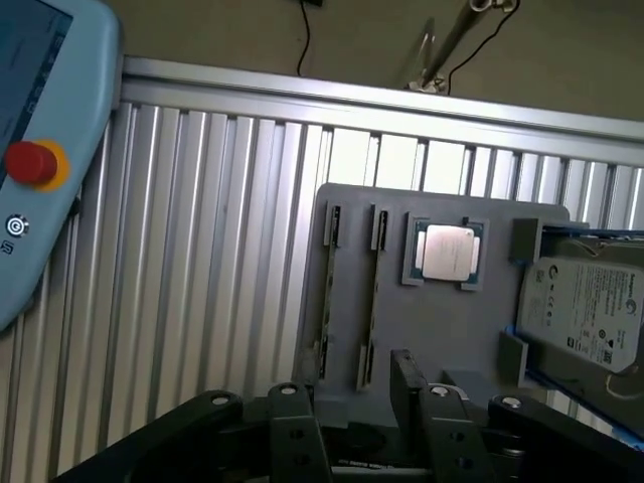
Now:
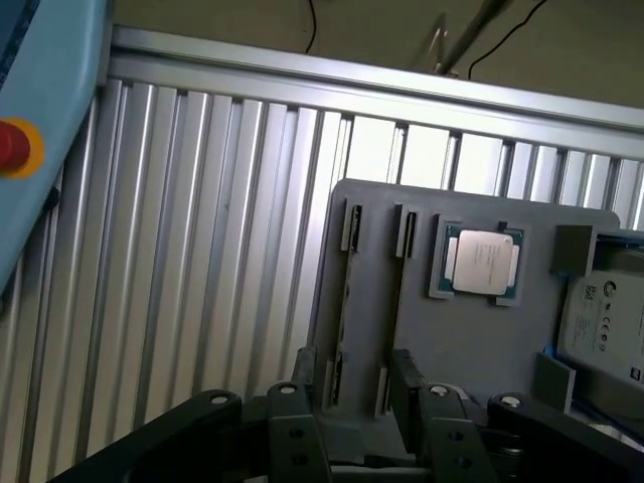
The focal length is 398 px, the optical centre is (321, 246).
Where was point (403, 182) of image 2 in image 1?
[377, 184]
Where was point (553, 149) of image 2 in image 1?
[510, 152]
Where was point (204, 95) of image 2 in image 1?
[203, 113]
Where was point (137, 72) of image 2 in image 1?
[145, 96]
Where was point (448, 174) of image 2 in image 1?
[418, 175]
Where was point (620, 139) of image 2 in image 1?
[568, 142]
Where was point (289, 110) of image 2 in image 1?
[277, 124]
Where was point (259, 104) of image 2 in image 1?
[250, 120]
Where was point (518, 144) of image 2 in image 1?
[479, 148]
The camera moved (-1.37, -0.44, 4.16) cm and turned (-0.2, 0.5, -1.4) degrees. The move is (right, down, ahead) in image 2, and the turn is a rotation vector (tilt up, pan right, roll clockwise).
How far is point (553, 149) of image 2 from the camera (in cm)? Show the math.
Same point in image 1: (510, 152)
Lens distortion: small
Without the rotation = (510, 152) rotated by (0.2, -0.5, 1.4) degrees = (508, 156)
Disparity in x = 508 - 553 = -45 px
Pixels from centre = 508 - 321 = 187 px
Depth = (focal length * move right - pixels from centre * move ahead) / disparity = (398 * (-1.37) - 187 * 4.16) / (-45) = (-545.26 - 777.92) / (-45) = -1323.18 / (-45) = 29.4 cm
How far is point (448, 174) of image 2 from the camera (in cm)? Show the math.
Same point in image 1: (418, 175)
Lens distortion: small
Without the rotation = (418, 175) rotated by (0.2, -0.5, 1.4) degrees = (416, 176)
Disparity in x = 416 - 448 = -32 px
Pixels from centre = 416 - 321 = 95 px
Depth = (focal length * move right - pixels from centre * move ahead) / disparity = (398 * (-1.37) - 95 * 4.16) / (-32) = (-545.26 - 395.2) / (-32) = -940.46 / (-32) = 29.4 cm
